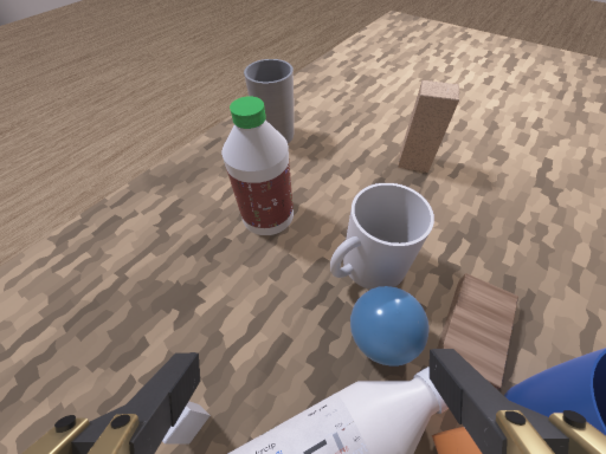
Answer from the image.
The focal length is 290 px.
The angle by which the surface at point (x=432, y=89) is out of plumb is 90 deg.
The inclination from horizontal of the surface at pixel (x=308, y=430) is 36 deg.
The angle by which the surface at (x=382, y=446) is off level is 20 deg.
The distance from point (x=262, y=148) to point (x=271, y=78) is 21.8 centimeters.
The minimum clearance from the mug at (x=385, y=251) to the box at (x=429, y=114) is 12.7 centimeters.
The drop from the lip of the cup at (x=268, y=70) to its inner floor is 10.0 centimeters.
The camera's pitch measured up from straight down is 36 deg.
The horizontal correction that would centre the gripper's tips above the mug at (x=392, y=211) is 16.0 centimeters.
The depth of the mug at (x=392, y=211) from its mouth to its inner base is 8.7 centimeters.
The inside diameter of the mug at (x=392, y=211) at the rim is 6.7 centimeters.
